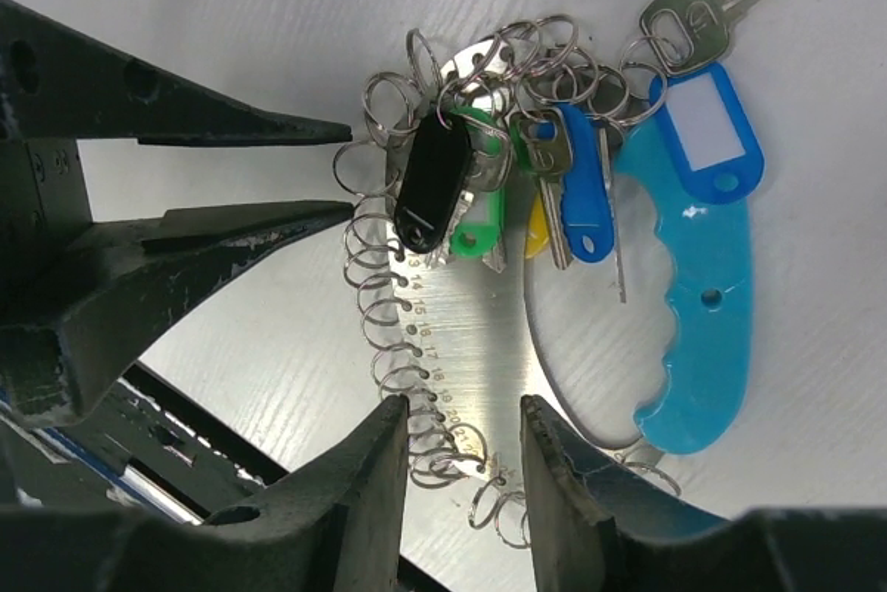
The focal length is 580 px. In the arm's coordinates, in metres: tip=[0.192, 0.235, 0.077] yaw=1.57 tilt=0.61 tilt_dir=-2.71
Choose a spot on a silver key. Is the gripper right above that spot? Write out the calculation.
Silver key: pixel (703, 12)
Spot straight below the gripper: (518, 325)
Offset right in the picture: about 0.051 m
Offset up in the picture: about 0.099 m
Picture right, in the arm's axes = (cos(yaw), sin(yaw)) = (cos(1.57), sin(1.57)) = (0.001, 1.000)
Picture up, in the arm's axes = (-sin(yaw), cos(yaw)) = (-1.000, 0.001)
Move = offset right * picture right + offset up * picture up = 0.051 * (0.001, 1.000) + 0.099 * (-1.000, 0.001) = (-0.099, 0.051) m
Goal = tip + move = (0.192, 0.235) + (-0.099, 0.051) = (0.093, 0.286) m
Length of the move = sqrt((-0.099)^2 + 0.051^2) = 0.111 m
Lined up (within 0.02 m)? 0.111 >= 0.02, so no
